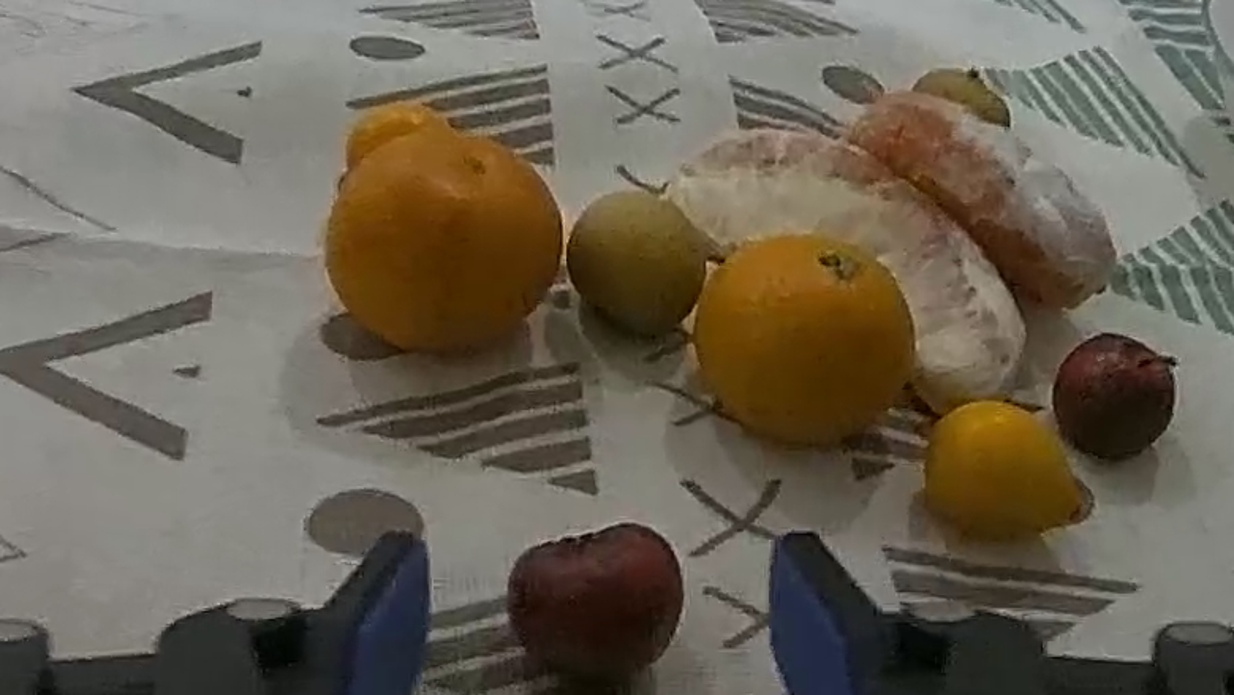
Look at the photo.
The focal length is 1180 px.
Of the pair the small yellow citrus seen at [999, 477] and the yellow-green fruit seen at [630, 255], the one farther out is the yellow-green fruit.
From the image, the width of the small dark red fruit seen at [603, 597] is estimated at 2.4 cm.
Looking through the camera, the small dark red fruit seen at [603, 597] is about 15.3 cm away.
